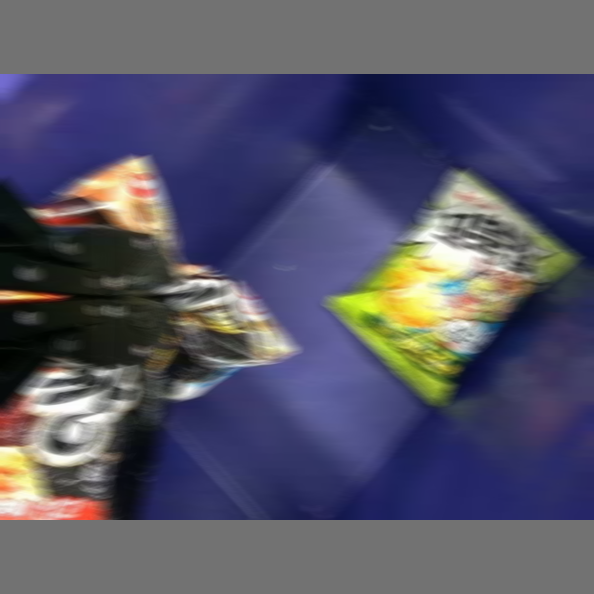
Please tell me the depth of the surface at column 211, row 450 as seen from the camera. Roughly 0.302 m
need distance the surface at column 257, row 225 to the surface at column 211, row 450 Roughly 0.192 m
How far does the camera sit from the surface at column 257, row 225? Roughly 0.310 m
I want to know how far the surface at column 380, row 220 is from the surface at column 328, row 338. Roughly 0.110 m
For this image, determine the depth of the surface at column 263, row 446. Roughly 0.300 m
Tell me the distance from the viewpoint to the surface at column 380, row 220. Roughly 0.312 m
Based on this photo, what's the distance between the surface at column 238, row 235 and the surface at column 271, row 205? Roughly 0.037 m
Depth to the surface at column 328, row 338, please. Roughly 0.306 m
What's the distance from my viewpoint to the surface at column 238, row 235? Roughly 0.300 m
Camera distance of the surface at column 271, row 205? Roughly 0.305 m
